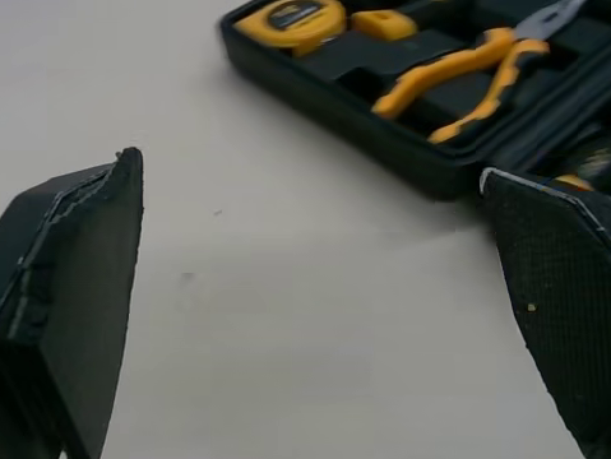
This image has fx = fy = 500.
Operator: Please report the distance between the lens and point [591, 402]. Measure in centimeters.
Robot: roughly 7.0 centimeters
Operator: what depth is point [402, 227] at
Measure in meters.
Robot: roughly 0.210 meters
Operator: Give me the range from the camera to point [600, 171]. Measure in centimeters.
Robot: roughly 19.2 centimeters
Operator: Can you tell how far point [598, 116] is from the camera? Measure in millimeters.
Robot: roughly 220 millimeters
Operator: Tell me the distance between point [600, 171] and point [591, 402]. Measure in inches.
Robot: roughly 5.9 inches
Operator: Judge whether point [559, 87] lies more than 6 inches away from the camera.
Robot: yes
